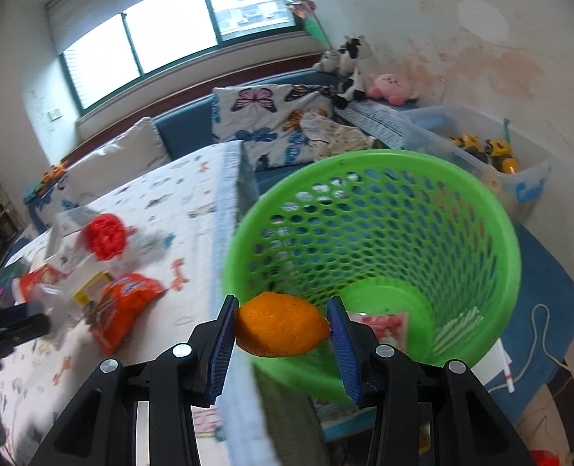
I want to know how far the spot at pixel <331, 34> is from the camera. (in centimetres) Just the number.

122.3

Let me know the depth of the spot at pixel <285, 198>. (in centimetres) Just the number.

29.8

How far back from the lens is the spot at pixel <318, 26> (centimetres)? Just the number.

114.3

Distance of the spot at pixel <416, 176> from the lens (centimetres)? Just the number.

26.6

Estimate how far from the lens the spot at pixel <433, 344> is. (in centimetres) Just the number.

30.2

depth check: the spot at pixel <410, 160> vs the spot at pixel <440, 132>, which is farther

spot at pixel <440, 132>

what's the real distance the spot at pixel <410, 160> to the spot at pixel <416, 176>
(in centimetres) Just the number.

2.0

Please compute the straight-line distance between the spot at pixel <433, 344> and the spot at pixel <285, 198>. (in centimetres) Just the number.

30.0

